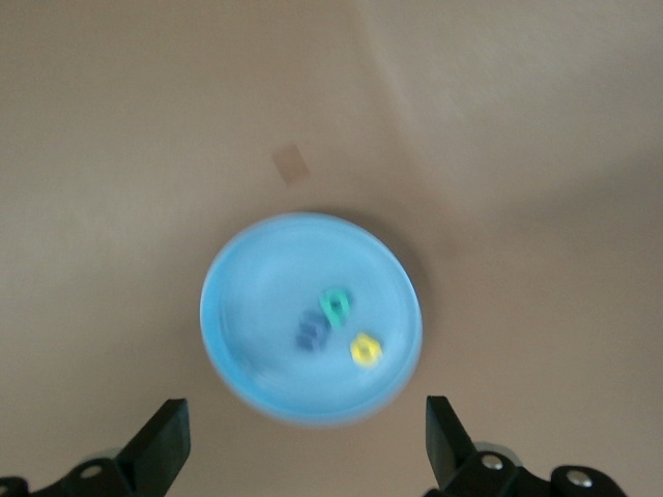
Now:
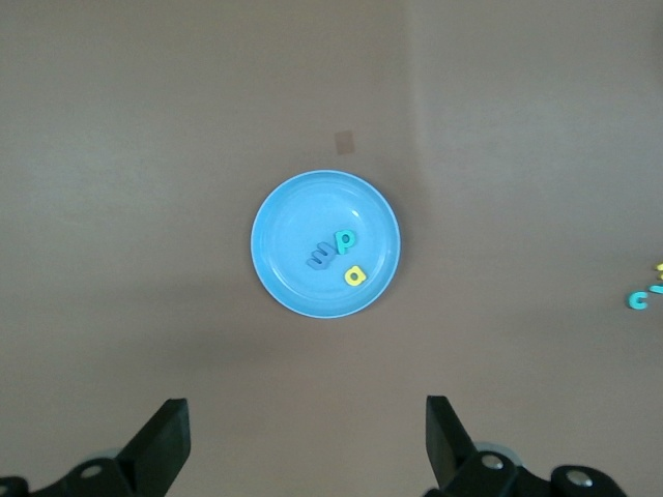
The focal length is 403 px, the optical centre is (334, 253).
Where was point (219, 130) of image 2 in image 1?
[114, 202]
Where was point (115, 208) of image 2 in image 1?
[32, 338]
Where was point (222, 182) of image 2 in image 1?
[145, 270]
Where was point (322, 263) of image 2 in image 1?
[315, 343]
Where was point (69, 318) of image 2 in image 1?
[38, 475]
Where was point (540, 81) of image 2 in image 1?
out of view
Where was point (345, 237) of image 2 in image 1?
[334, 303]
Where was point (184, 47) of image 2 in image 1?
[22, 97]
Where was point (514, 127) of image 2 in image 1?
[556, 51]
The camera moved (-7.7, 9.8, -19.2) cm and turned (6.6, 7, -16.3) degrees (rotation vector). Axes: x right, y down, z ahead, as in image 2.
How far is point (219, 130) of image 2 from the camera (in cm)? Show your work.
Same point in image 1: (114, 202)
Lens distortion: small
Corrected for the turn = (114, 202) rotated by (-6.6, -7, 16.3) degrees = (69, 176)
Disparity in x = 69 - 219 = -150 px
Pixels from centre = 69 - 334 = -265 px
Depth = (focal length * move right - pixels from centre * move ahead) / disparity = (403 * (-7.7) - (-265) * (-19.2)) / (-150) = (-3103.1 - 5088) / (-150) = -8191.1 / (-150) = 54.6 cm
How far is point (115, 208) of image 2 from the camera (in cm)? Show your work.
Same point in image 1: (32, 338)
Lens distortion: small
Corrected for the turn = (32, 338) rotated by (-6.6, -7, 16.3) degrees = (-81, 291)
Disparity in x = -81 - 115 = -196 px
Pixels from centre = -81 - 334 = -415 px
Depth = (focal length * move right - pixels from centre * move ahead) / disparity = (403 * (-7.7) - (-415) * (-19.2)) / (-196) = (-3103.1 - 7968) / (-196) = -11071.1 / (-196) = 56.5 cm
